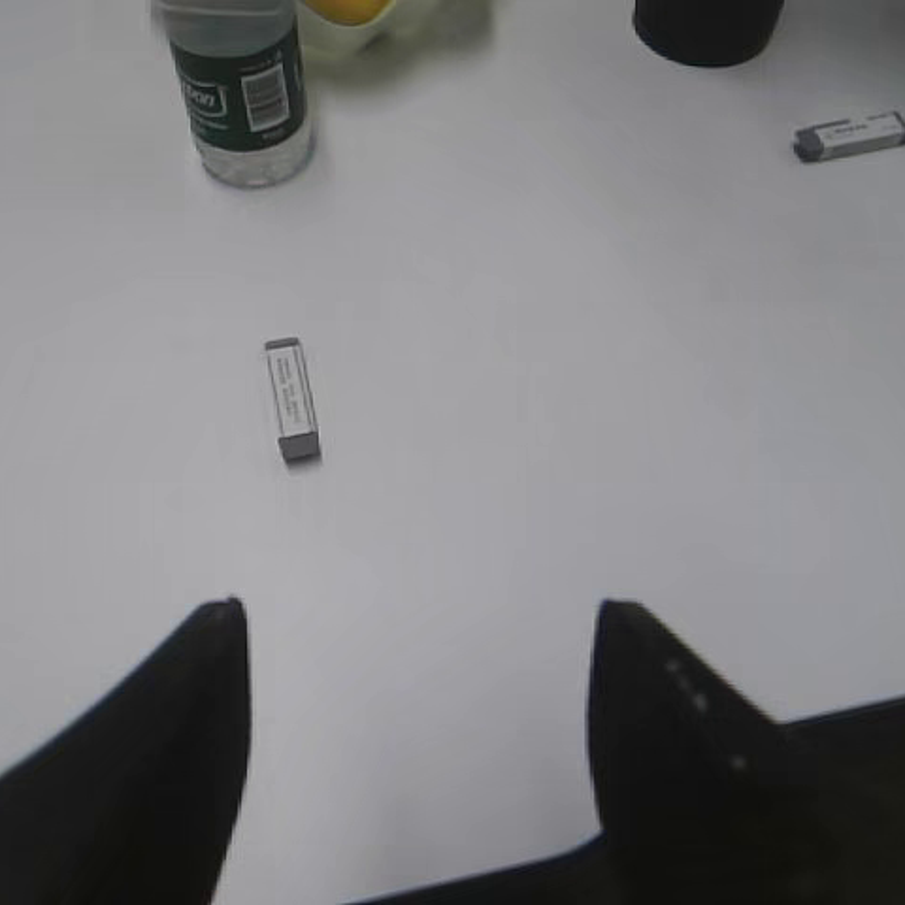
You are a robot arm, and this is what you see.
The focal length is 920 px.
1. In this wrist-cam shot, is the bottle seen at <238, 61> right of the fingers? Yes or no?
No.
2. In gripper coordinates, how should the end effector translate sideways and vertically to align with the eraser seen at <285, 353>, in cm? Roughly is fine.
5 cm left; 4 cm down.
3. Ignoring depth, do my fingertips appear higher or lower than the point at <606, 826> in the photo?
Higher.
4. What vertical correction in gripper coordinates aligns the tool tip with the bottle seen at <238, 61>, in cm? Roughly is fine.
8 cm up.
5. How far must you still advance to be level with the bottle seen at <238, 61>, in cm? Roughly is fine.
32 cm.
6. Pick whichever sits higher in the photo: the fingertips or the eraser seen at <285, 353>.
The eraser seen at <285, 353>.
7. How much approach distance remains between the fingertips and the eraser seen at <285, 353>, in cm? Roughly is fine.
28 cm.
